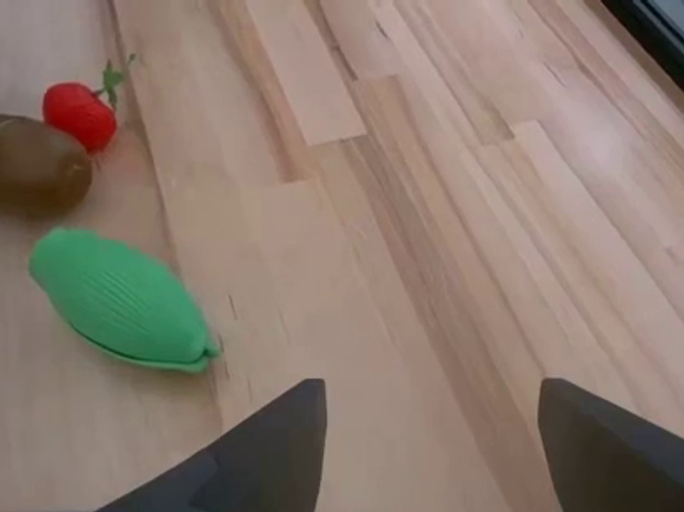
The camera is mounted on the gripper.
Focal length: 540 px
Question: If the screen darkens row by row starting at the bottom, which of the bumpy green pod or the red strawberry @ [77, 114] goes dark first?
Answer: The bumpy green pod.

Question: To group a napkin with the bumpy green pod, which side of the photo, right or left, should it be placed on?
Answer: Left.

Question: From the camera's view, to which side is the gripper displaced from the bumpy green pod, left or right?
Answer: Right.

